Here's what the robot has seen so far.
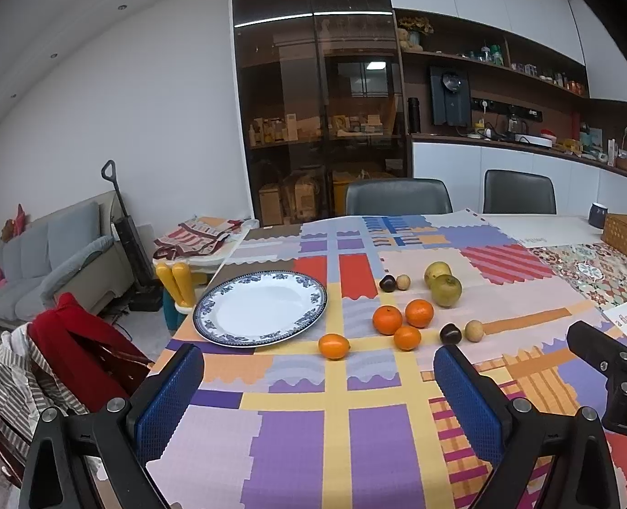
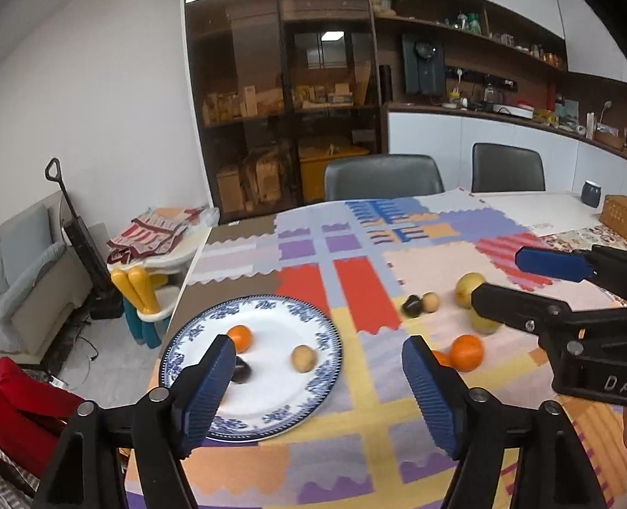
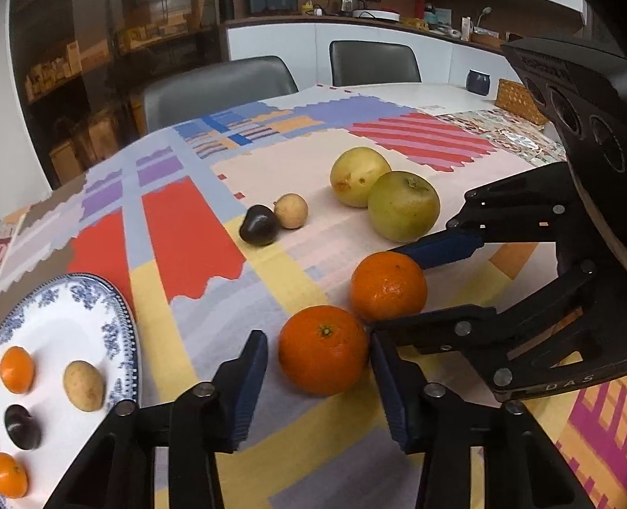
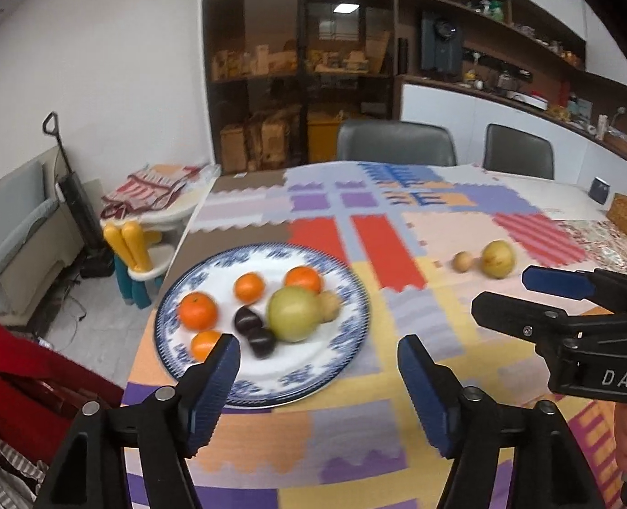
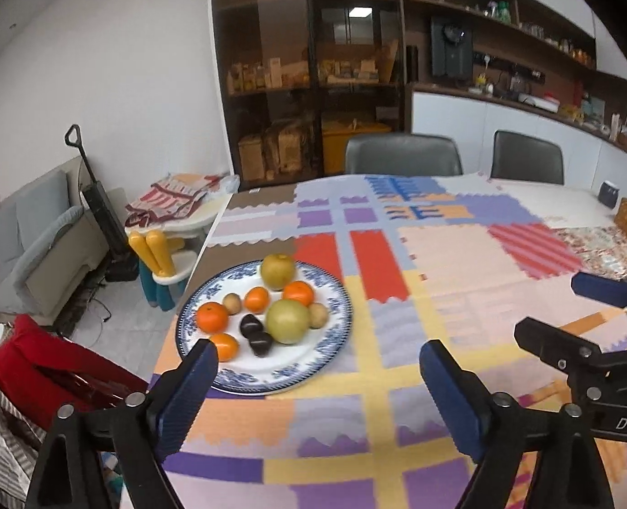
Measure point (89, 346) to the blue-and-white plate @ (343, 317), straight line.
About 1622 mm.
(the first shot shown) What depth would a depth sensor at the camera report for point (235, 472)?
About 192 mm.
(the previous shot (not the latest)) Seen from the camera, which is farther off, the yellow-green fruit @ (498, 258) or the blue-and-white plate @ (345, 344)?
The yellow-green fruit.
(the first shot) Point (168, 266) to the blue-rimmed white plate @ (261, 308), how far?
About 1054 mm.
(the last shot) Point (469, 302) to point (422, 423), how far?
About 185 mm.
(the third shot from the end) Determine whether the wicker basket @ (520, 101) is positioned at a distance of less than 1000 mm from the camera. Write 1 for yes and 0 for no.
1
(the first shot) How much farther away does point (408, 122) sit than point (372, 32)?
About 304 mm.
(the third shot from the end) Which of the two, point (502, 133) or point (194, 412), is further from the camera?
Point (502, 133).
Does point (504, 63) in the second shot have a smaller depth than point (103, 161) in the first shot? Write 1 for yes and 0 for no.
1
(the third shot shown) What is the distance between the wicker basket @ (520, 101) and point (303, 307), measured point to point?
About 855 mm.
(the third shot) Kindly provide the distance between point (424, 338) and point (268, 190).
About 193 mm.
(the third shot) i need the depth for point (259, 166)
About 292 mm.
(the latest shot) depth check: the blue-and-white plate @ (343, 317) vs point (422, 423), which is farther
The blue-and-white plate @ (343, 317).
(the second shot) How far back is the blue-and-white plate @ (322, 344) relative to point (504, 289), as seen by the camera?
About 194 mm.
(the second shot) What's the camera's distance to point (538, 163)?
About 827 mm.
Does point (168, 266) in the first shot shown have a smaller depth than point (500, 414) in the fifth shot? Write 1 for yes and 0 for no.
0
